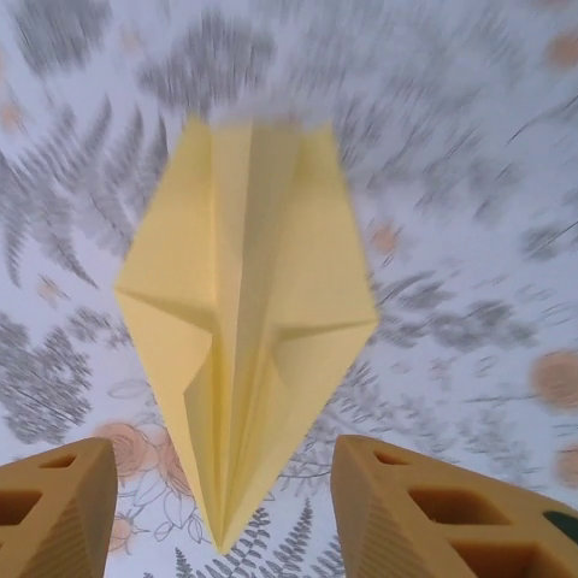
In real life, the plane located at 243,313 is about 175 mm long.
The real width of the plane located at 243,313 is roughly 115 mm.
The camera's distance to the plane located at 243,313 comes out to 213 mm.
